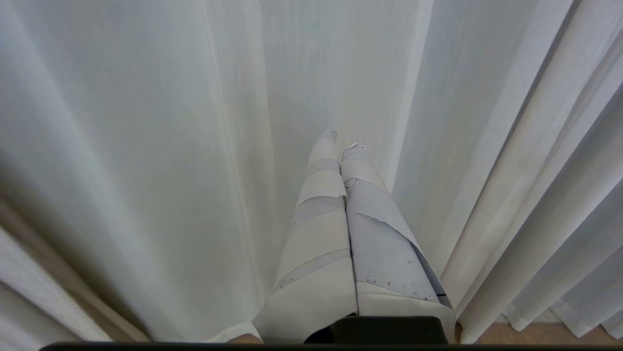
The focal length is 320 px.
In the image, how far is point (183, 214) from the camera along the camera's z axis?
2.154 feet

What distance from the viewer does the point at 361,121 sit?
57.0 cm

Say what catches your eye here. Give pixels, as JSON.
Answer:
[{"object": "wooden floor", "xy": [535, 334]}]
